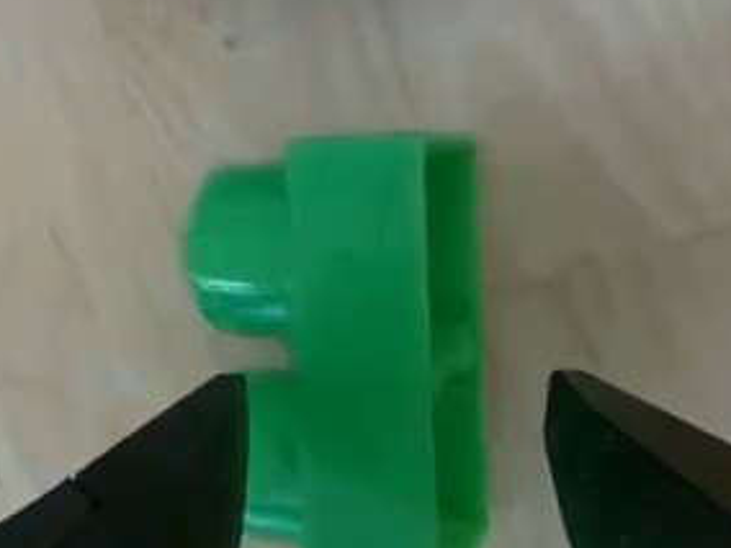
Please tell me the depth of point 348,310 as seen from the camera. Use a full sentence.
The camera sees point 348,310 at a depth of 4.1 inches.
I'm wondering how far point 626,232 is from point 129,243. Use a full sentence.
Measured in 3D, the distance from point 129,243 to point 626,232 is 3.3 inches.
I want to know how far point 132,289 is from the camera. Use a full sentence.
Point 132,289 lies at roughly 5.8 inches from the camera.
